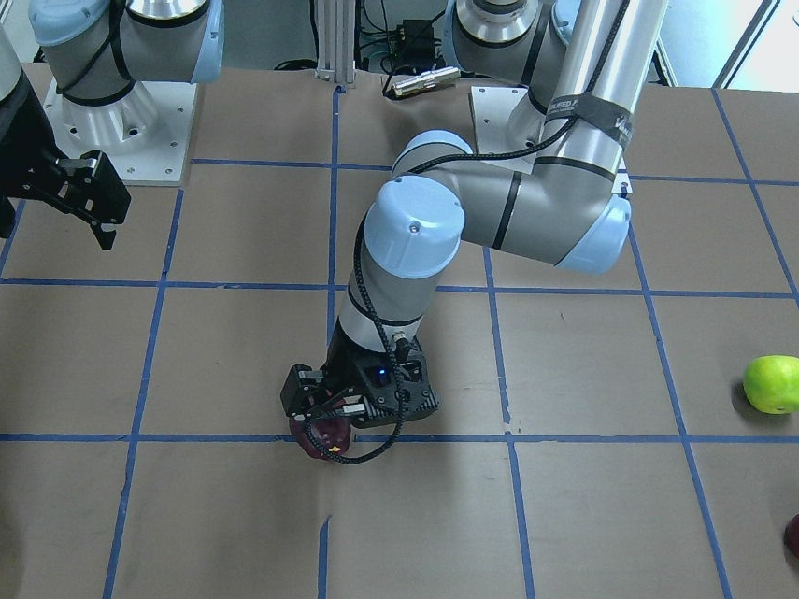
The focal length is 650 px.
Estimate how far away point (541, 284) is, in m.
0.99
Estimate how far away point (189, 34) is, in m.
0.90
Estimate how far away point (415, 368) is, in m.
0.62
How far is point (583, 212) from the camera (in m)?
0.58
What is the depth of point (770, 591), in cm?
78.3
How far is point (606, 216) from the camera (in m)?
0.57
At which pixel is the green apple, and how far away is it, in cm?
(777, 385), 84.6 cm
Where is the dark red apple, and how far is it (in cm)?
(334, 434), 78.5 cm
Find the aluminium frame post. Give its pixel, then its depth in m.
(336, 20), 1.090 m
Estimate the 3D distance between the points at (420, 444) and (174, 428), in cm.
32.2
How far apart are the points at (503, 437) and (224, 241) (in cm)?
51.1
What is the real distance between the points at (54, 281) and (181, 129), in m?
0.34
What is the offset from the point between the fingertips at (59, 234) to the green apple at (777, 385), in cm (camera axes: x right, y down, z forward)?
80.5, 15.4, 25.7
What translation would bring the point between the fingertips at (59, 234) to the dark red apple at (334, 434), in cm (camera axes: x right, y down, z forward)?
23.4, 20.9, 19.6
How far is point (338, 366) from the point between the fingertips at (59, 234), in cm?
28.2
